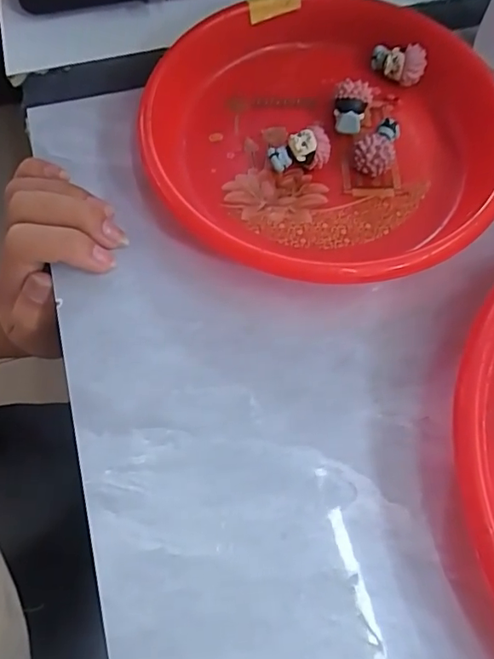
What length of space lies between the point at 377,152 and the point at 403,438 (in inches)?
5.34

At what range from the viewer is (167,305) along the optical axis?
240 mm

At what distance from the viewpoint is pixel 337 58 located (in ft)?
1.010

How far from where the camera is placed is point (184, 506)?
204 millimetres

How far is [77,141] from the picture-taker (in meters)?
0.284

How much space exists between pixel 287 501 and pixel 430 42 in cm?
25.0

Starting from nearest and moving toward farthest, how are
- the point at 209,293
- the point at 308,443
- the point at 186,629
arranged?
the point at 186,629 → the point at 308,443 → the point at 209,293

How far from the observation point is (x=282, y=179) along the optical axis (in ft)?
0.870

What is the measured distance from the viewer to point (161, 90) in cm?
26.9

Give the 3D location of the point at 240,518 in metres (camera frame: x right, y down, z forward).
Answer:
(-0.002, 0.072, 0.202)

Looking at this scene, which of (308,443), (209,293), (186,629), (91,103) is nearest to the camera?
(186,629)

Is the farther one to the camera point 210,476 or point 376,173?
point 376,173

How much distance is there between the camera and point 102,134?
11.21 inches

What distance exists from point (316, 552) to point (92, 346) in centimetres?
12.5

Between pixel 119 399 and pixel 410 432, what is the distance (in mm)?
122

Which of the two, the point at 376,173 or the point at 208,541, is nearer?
the point at 208,541

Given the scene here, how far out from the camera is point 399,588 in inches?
7.59

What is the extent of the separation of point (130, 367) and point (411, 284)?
13.3 centimetres

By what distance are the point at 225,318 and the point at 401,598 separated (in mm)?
130

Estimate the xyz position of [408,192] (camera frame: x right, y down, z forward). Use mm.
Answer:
(81, -69, 265)

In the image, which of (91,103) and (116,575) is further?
(91,103)

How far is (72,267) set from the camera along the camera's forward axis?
24.3 cm

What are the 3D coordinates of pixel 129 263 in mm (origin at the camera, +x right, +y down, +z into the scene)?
(-56, -31, 252)
